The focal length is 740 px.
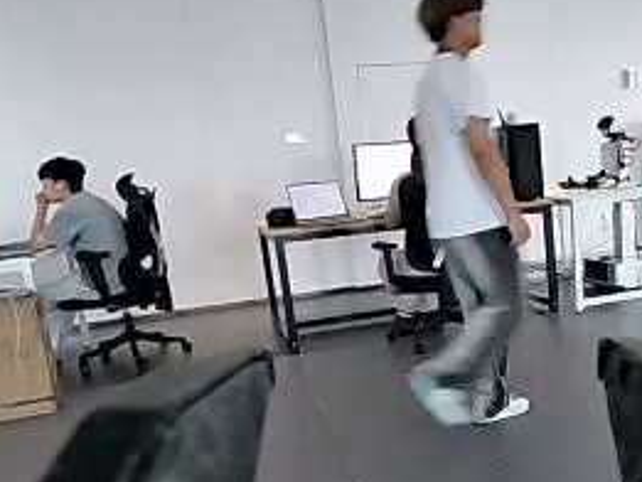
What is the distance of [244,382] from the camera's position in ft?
0.293

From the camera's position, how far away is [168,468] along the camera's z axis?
0.234 feet

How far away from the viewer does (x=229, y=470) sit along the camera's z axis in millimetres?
84

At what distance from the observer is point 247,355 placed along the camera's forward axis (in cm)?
9.5
